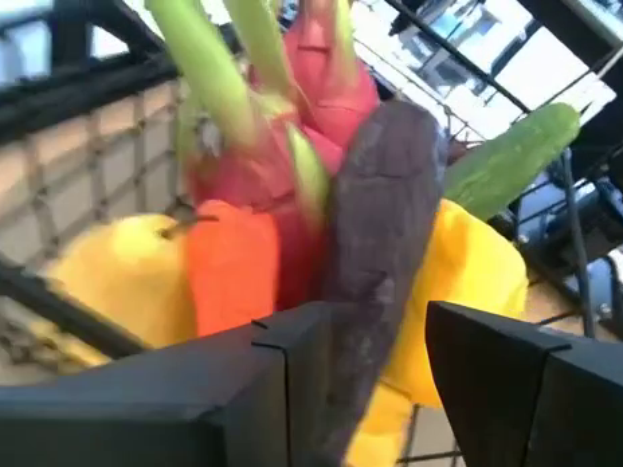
the eggplant is the destination; in depth from the camera, the cucumber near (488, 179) goes closer
The photo shows the pepper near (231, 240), relative to the eggplant, on the left.
Side of the cucumber the gripper is on (as seen in the image): left
depth from camera, the cucumber vs the pepper: farther
best vertical move in the frame to get closer to the eggplant: up
